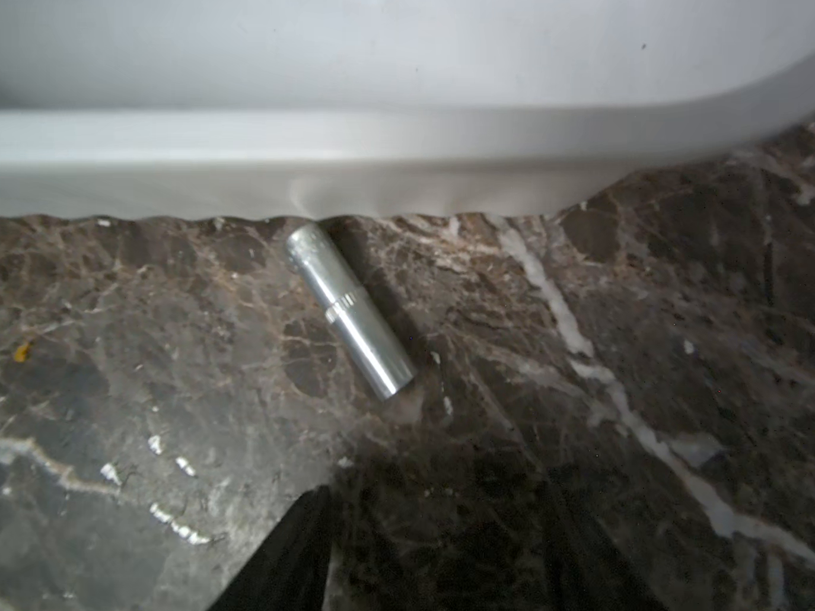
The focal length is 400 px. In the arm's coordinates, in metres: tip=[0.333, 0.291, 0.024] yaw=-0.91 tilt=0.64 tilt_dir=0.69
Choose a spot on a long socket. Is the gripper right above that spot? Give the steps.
Long socket: at (350, 312)
Going straight down, the gripper lands at: (434, 494)
Error right in the picture ~ -0.020 m
Error up in the picture ~ 0.042 m
Picture right, in the arm's axes = (cos(yaw), sin(yaw)) = (cos(-0.91), sin(-0.91)) = (0.614, -0.790)
Picture up, in the arm's axes = (-sin(yaw), cos(yaw)) = (0.790, 0.614)
Move = error right * picture right + error up * picture up = -0.020 * (0.614, -0.790) + 0.042 * (0.790, 0.614) = (0.021, 0.042) m
Target = tip + move = (0.333, 0.291) + (0.021, 0.042) = (0.354, 0.333) m
Length of the move = sqrt(0.021**2 + 0.042**2) = 0.047 m
Lined up (within 0.02 m)? 0.047 >= 0.02, so no
